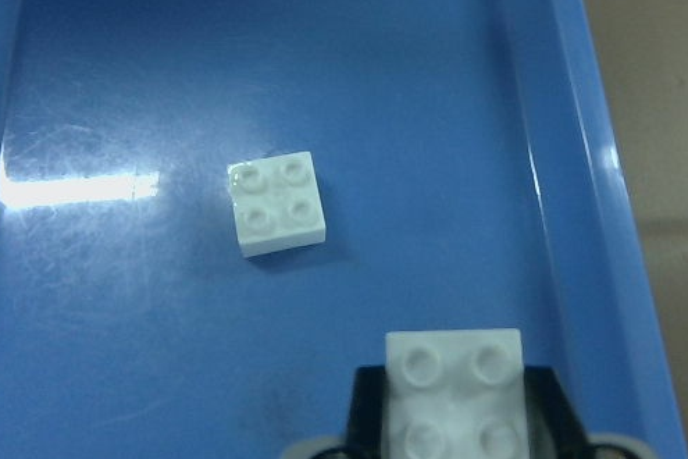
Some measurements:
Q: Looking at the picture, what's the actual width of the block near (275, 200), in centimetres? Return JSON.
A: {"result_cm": 3.1}
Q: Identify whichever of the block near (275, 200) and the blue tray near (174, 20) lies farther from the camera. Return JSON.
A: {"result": "blue tray"}
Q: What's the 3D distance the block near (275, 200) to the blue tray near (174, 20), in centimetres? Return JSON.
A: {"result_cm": 10.5}
